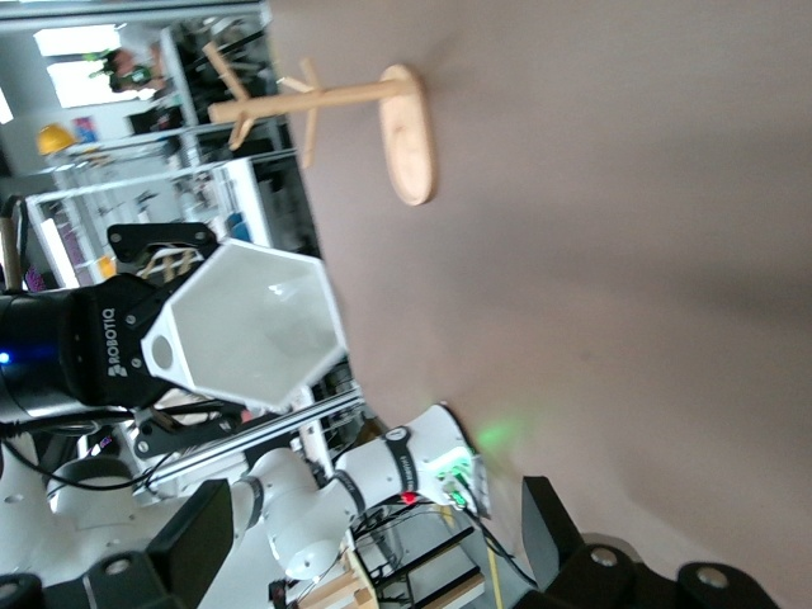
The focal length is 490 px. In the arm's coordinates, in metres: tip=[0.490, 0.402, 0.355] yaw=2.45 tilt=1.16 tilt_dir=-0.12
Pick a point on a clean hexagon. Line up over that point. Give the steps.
Clean hexagon: pixel (255, 325)
Going straight down, the gripper lands: right of the image
Error right in the image ≈ -0.100 m
Error up in the image ≈ 0.004 m
Image right, in the arm's axes = (cos(yaw), sin(yaw)) = (cos(2.45), sin(2.45)) = (-0.770, 0.638)
Image up, in the arm's axes = (-sin(yaw), cos(yaw)) = (-0.638, -0.770)
Move = error right · image right + error up · image up = -0.100 · (-0.770, 0.638) + 0.004 · (-0.638, -0.770) = (0.074, -0.067) m
Target = tip + move = (0.490, 0.402) + (0.074, -0.067) = (0.564, 0.335) m
Length of the move = √(0.074² + (-0.067)²) = 0.100 m
Lined up before the move (within 0.02 m)? 0.100 ≥ 0.02, so no
